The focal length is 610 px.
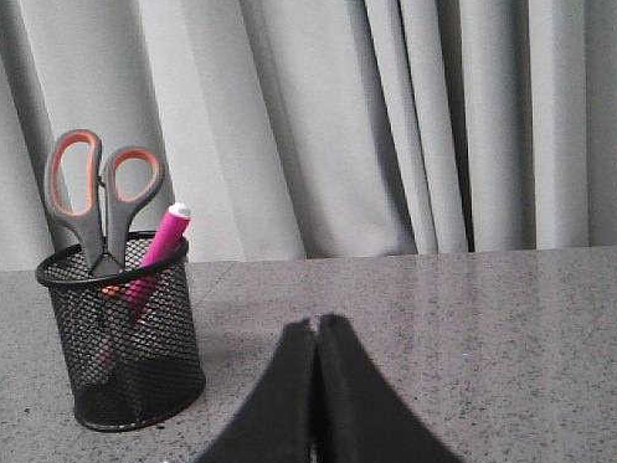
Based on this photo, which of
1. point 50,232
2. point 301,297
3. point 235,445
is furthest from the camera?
point 50,232

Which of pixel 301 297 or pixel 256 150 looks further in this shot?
pixel 256 150

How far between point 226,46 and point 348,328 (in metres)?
0.516

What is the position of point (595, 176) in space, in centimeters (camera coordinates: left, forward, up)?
(-27.4, 57.9, 5.2)

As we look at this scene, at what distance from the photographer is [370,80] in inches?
22.51

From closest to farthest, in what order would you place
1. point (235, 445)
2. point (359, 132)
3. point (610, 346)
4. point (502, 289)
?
1. point (235, 445)
2. point (610, 346)
3. point (502, 289)
4. point (359, 132)

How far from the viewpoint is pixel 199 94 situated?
1.935 feet

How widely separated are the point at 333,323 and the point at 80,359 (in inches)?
11.50

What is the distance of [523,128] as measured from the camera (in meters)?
0.569

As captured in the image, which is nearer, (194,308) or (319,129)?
(194,308)

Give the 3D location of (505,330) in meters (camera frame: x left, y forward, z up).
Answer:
(-0.139, 0.431, -0.070)

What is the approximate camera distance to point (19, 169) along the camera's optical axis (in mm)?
675

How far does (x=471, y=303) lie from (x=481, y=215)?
141mm

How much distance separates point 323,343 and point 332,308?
0.406 m

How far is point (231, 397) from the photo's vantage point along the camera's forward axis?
0.390 metres

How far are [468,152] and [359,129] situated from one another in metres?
0.108

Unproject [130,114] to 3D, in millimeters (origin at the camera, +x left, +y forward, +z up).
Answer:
(189, 645, 124)

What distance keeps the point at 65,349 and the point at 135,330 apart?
4.6cm

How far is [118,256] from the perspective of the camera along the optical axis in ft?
1.328

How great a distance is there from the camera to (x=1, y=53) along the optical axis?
0.656 m

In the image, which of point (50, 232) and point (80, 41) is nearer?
point (80, 41)

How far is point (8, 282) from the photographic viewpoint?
664 mm

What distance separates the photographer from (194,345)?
15.74 inches
